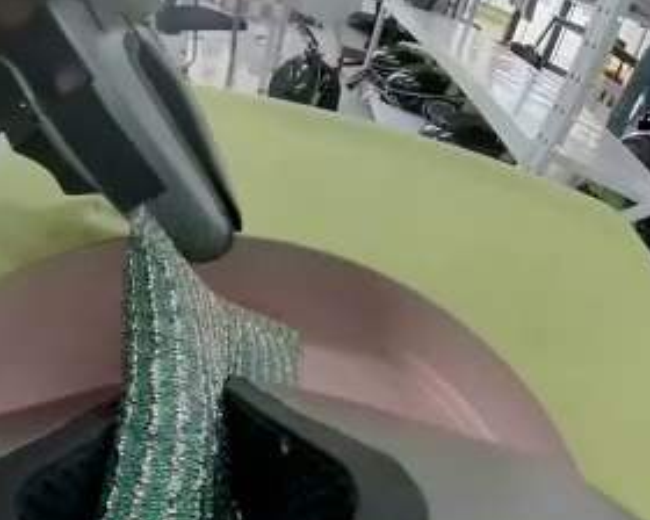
### Determine whether the point at (351,254) is positioned farther from the camera than the point at (477,80). Yes or no?
no

### The point at (430,40) is it farther from camera than the point at (114,196)? Yes or no?
yes

### Which one is less deep in the scene, the point at (423,38) or the point at (5,26)?
the point at (5,26)

### Can you tell how far the point at (103,63) is from the camera?
8.0 cm

### Measure the point at (351,254) to the point at (423,38), straight line.
141.7 cm

